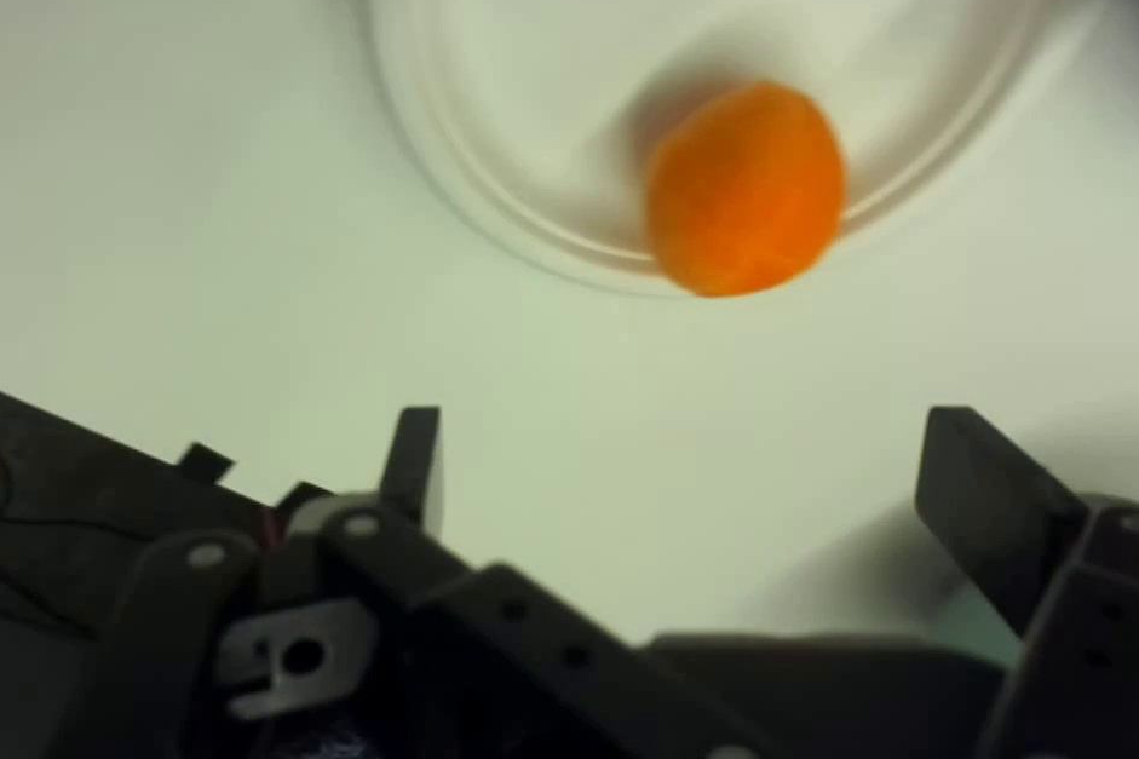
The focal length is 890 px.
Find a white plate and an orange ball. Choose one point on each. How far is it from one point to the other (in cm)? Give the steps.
White plate: pixel (551, 33), depth ≈ 23.0 cm
Orange ball: pixel (745, 191), depth ≈ 22.1 cm
Offset in the image plane ≈ 6.4 cm
Depth offset = 23.0 − 22.1 = 0.9 cm
Distance = √(offset in the image plane² + depth offset²) = √(6.4² + 0.9²) = 6.5 cm
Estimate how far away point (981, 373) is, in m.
0.328
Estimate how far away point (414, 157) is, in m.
0.250
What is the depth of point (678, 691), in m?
0.078
